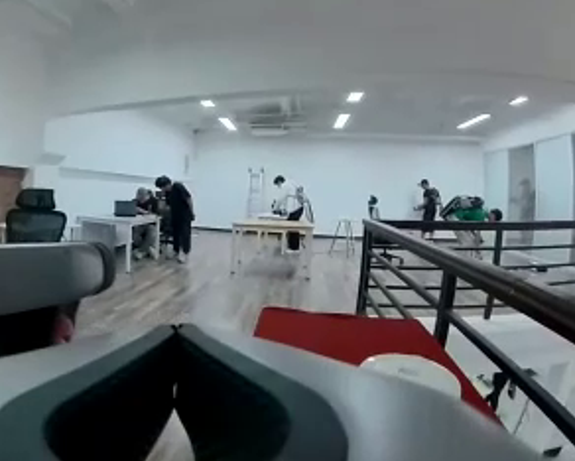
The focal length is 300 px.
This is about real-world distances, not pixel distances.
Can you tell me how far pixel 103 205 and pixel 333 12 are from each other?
434.6 centimetres

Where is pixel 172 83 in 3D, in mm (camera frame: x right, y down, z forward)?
(-1115, -1513, 2626)

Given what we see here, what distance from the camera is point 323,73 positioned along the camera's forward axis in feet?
8.543

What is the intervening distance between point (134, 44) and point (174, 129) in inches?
149.71

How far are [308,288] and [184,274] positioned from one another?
1757 mm

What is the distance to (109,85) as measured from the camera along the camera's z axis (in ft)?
8.587

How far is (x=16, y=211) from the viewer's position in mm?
1657

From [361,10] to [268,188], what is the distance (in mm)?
4629

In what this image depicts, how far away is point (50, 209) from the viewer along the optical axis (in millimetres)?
1815

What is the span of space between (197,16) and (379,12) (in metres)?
1.817

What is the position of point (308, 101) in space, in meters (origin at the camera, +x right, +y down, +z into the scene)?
(0.514, -2.532, 5.733)

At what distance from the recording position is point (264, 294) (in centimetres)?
381.3

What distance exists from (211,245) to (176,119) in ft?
9.505

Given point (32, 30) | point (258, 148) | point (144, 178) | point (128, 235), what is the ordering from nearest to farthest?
point (32, 30) < point (128, 235) < point (144, 178) < point (258, 148)

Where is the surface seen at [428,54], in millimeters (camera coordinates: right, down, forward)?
(1421, -1543, 2539)

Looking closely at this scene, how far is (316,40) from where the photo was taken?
2534mm

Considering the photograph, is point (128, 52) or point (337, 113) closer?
point (128, 52)

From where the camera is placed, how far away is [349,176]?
6768mm

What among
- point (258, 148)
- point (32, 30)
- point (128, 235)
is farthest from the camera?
point (258, 148)

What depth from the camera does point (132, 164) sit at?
4.925 m

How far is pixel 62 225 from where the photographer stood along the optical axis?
183.8 centimetres

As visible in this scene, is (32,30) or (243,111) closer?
(32,30)

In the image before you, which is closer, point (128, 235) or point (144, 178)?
point (128, 235)
